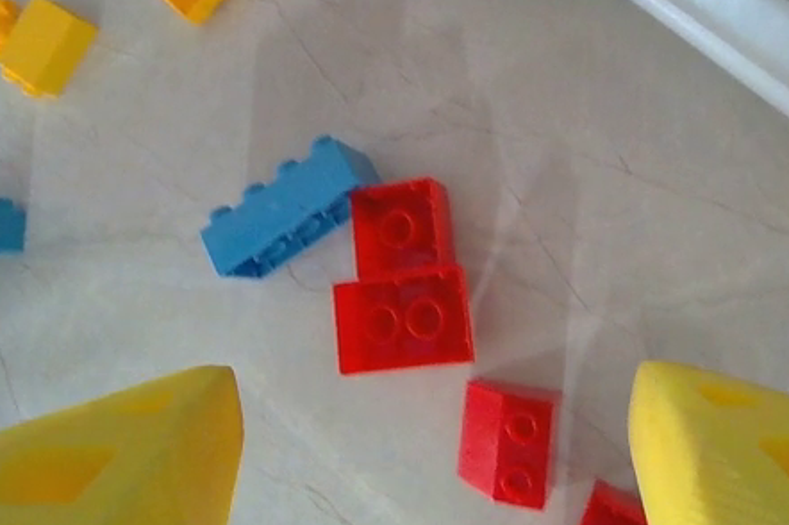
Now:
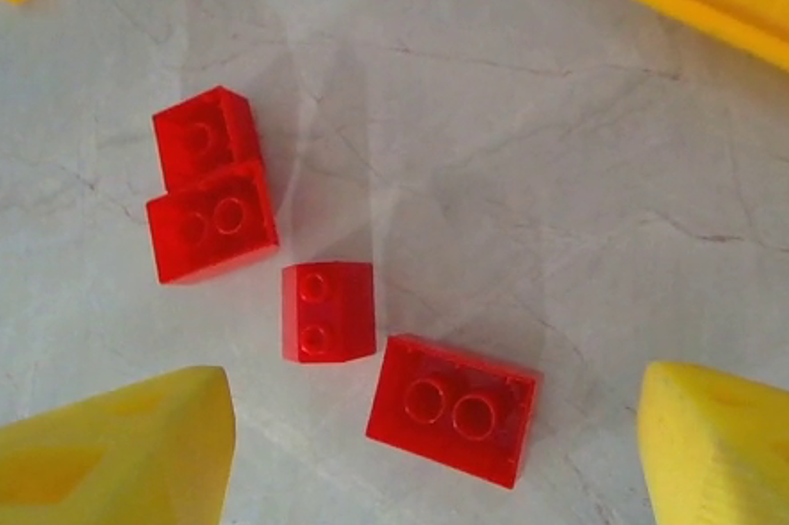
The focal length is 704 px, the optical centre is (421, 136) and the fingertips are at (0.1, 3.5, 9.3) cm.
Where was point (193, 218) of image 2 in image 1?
[384, 312]
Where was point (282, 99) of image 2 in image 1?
[480, 192]
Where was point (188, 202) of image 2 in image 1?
[379, 294]
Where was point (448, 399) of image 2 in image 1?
out of view
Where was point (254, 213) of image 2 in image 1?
[453, 323]
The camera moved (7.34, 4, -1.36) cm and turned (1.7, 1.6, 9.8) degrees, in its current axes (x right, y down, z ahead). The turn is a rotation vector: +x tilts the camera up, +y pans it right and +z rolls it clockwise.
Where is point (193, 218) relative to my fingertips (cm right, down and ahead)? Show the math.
In image 1: (384, 312)
Lens distortion: small
Corrected for the turn = (384, 312) rotated by (-1.7, -1.6, -9.8) degrees = (397, 340)
Parallax in x = 397 - 193 = 204 px
Pixels from centre = 397 - 421 = -24 px
Depth = (focal length * move right - pixels from centre * move ahead) / parallax = (704 * 7.34 - (-24) * (-1.36)) / 204 = (5167.36 - 32.64) / 204 = 5134.72 / 204 = 25.2 cm
Right of the camera = (x - centre x) * depth / focal length = (193 - 421) * 25.2 / 704 = -8.2 cm
Down from the camera = (y - centre y) * depth / focal length = (218 - 136) * 25.2 / 704 = 2.9 cm
From the fingertips = (right, down, depth) - fingertips = (-8.2, 2.9, 25.2) - (0.1, 3.5, 9.3) = (-8.3, -0.6, 15.9) cm
Between the fingers? no
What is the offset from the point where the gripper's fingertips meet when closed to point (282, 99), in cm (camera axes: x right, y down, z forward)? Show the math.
In image 1: (480, 192)
Lens distortion: small
Corrected for the turn = (480, 192) rotated by (-1.7, -1.6, -9.8) degrees = (471, 204)
Parallax in x = 471 - 282 = 189 px
Pixels from centre = 471 - 421 = 50 px
Depth = (focal length * move right - pixels from centre * move ahead) / parallax = (704 * 7.34 - 50 * (-1.36)) / 189 = (5167.36 - (-68)) / 189 = 5235.36 / 189 = 27.7 cm
Right of the camera = (x - centre x) * depth / focal length = (282 - 421) * 27.7 / 704 = -5.5 cm
Down from the camera = (y - centre y) * depth / focal length = (99 - 136) * 27.7 / 704 = -1.5 cm
From the fingertips = (right, down, depth) - fingertips = (-5.5, -1.5, 27.7) - (0.1, 3.5, 9.3) = (-5.6, -5.0, 18.4) cm
Between the fingers? no
